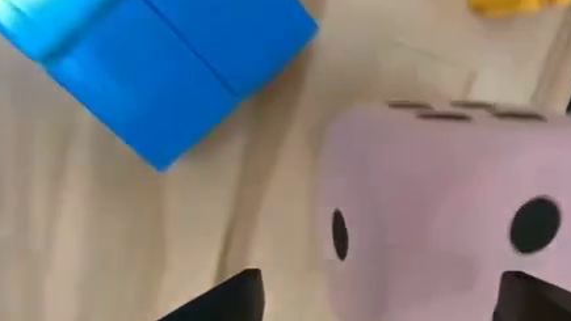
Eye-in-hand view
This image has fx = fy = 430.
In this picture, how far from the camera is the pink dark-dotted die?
116 millimeters
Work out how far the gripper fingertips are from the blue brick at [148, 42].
93 millimeters
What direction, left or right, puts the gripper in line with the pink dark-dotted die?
right
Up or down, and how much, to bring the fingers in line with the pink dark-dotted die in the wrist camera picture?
10 millimeters up
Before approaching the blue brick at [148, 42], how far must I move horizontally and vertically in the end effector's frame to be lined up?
65 millimeters left, then 61 millimeters up
